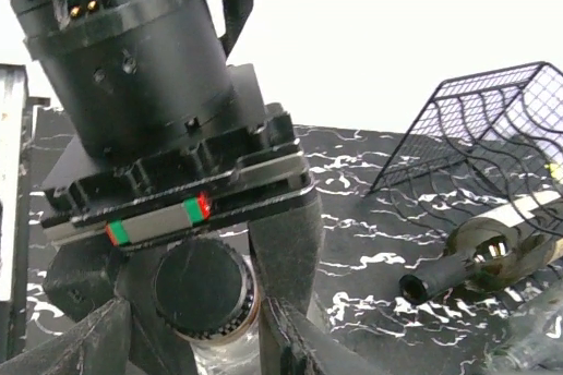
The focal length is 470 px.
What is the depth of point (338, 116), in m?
0.62
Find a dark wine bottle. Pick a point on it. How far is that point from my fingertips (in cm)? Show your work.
Where the fingertips would meet: pixel (195, 308), depth: about 14.9 cm
Dark wine bottle: pixel (500, 246), depth: about 44.1 cm
Forward = object depth - fingertip depth = 44.1 - 14.9 = 29.2 cm
Right of the fingertips: about 27.1 cm
Down from the fingertips: about -2.3 cm
Total distance = sqrt(forward^2 + right^2 + down^2) = sqrt(29.2^2 + 27.1^2 + (-2.3)^2) = 39.9 cm
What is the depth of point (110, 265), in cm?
14.5
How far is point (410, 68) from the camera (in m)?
0.60
